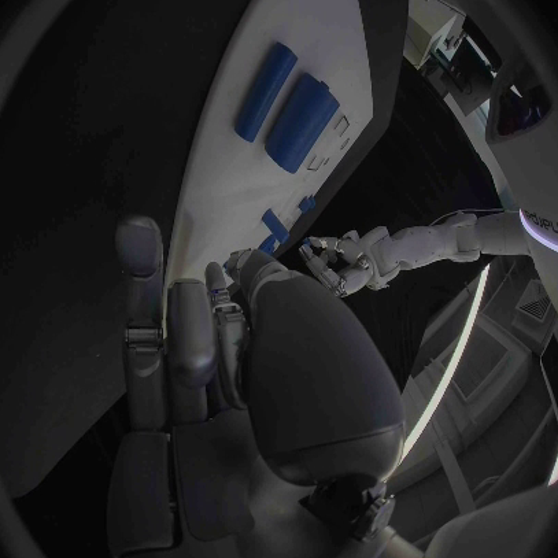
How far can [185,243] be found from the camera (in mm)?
134

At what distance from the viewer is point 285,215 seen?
13.47 inches

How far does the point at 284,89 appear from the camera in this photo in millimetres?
100

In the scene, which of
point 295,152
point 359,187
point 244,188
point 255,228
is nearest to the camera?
point 295,152

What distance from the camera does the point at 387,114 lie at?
0.41m

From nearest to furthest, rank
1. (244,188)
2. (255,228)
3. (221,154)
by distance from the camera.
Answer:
(221,154) < (244,188) < (255,228)

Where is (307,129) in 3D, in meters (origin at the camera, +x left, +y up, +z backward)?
(-0.021, 0.083, -0.113)

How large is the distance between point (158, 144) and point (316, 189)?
1.194 feet

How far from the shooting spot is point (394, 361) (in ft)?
4.24

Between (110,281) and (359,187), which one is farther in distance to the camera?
(359,187)

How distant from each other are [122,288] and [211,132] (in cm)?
10.6

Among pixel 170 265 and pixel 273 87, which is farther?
pixel 170 265

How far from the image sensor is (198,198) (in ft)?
0.37

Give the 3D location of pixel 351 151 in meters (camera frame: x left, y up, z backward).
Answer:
(-0.186, 0.259, -0.413)

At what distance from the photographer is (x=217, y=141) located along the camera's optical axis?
9.1 centimetres

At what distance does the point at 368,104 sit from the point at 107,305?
1.304 feet

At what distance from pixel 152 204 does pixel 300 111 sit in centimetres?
10.3

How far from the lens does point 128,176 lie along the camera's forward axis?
0.06 metres

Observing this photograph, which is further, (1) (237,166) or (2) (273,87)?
(1) (237,166)

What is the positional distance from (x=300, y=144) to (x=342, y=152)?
10.63 inches

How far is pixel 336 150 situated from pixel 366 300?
3.354 ft

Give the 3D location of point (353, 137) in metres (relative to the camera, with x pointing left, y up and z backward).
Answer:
(-0.147, 0.223, -0.313)

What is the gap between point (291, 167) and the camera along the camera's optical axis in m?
0.13
